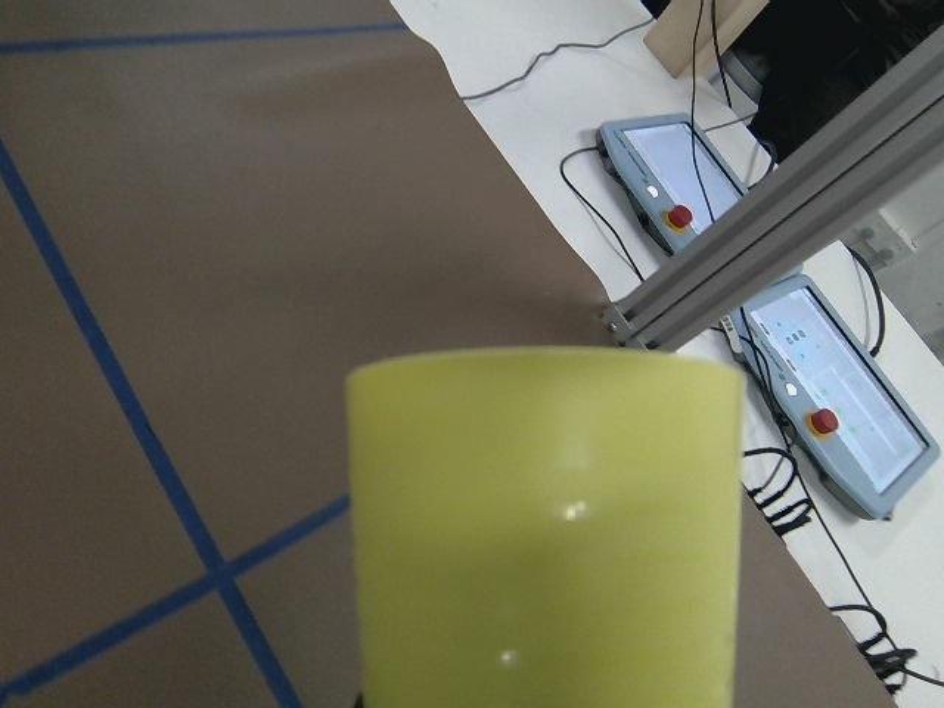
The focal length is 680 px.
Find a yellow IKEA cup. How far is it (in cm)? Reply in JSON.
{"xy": [546, 493], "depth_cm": 10.7}
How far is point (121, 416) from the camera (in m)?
0.388
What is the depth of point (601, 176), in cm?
90.5
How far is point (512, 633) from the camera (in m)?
0.110
